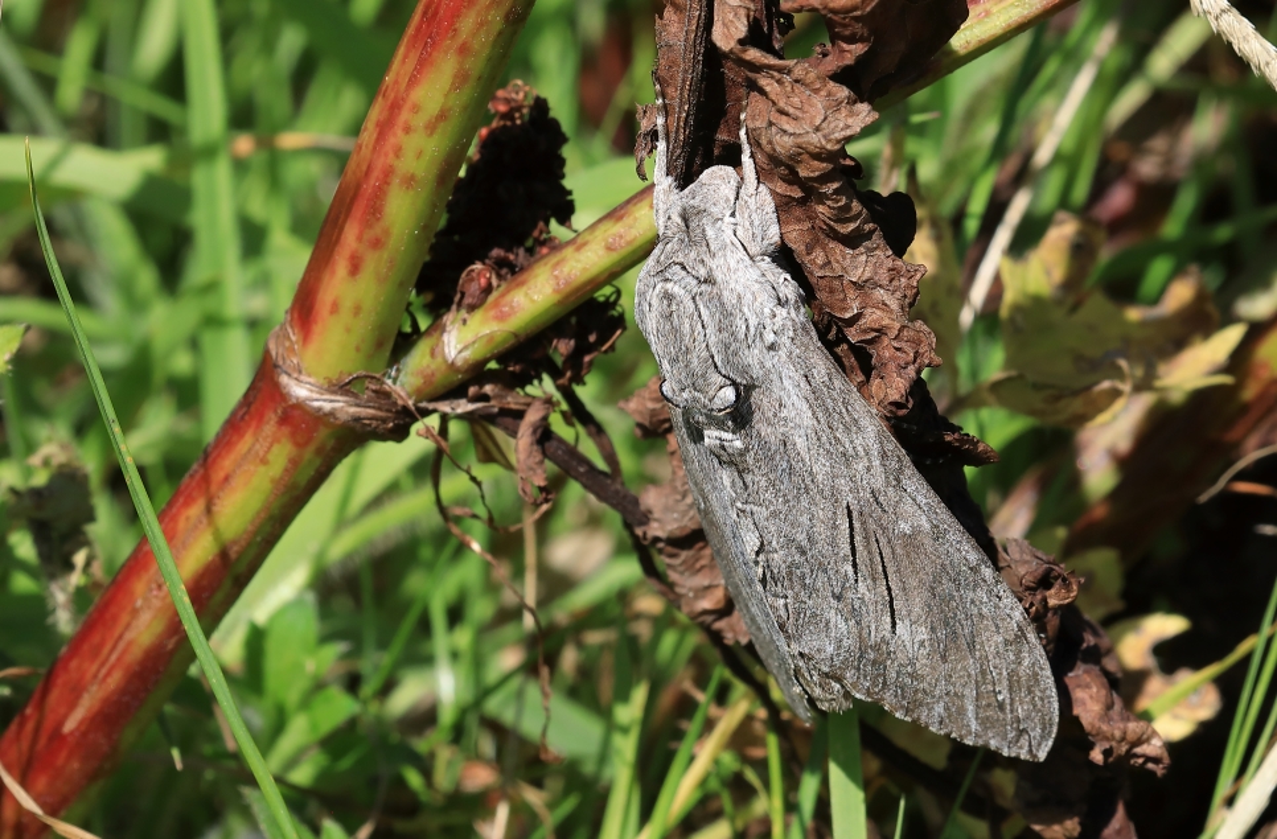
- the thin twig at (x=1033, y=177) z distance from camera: 18 cm.
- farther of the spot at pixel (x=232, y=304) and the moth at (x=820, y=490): The spot at pixel (x=232, y=304).
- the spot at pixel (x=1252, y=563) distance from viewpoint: 18 cm.
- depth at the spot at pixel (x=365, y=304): 12 cm.
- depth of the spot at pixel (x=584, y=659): 19 cm.
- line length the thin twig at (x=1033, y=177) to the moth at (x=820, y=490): 8 cm.
